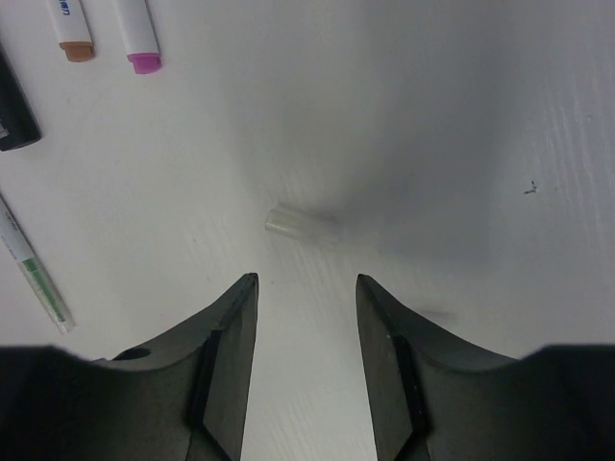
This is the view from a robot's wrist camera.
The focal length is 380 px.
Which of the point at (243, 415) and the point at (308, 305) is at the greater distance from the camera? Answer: the point at (308, 305)
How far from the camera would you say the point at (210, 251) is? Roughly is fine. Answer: 19 centimetres
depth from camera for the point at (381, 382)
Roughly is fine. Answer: 10 centimetres
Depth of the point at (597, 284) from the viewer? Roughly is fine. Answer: 14 centimetres
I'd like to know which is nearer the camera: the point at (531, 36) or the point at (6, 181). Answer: the point at (531, 36)
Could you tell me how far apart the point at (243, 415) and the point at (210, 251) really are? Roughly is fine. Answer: 9 centimetres
